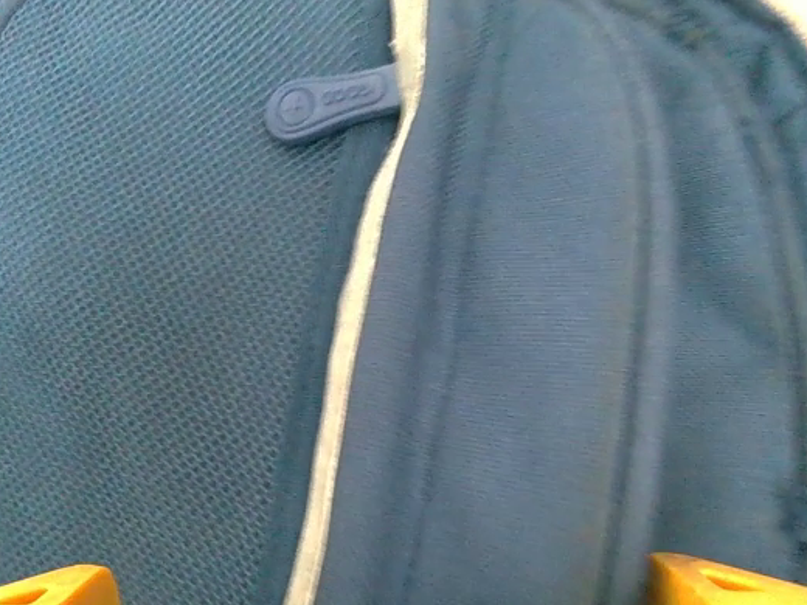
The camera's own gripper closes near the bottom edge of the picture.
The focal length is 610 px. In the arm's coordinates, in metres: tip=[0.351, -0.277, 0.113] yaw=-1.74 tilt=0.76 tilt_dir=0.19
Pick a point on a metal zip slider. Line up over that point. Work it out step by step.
Metal zip slider: at (314, 106)
Going straight down, the gripper lands at: (369, 585)
Error right in the picture ≈ -0.011 m
Error up in the picture ≈ 0.086 m
Picture right, in the arm's axes = (cos(yaw), sin(yaw)) = (cos(-1.74), sin(-1.74)) = (-0.168, -0.986)
Picture up, in the arm's axes = (-sin(yaw), cos(yaw)) = (0.986, -0.168)
Move = error right × picture right + error up × picture up = -0.011 × (-0.168, -0.986) + 0.086 × (0.986, -0.168) = (0.087, -0.004) m
Target = tip + move = (0.351, -0.277) + (0.087, -0.004) = (0.438, -0.281) m
Length of the move = √(0.087² + (-0.004)²) = 0.087 m
Lined up already (within 0.02 m)? 0.087 ≥ 0.02, so no
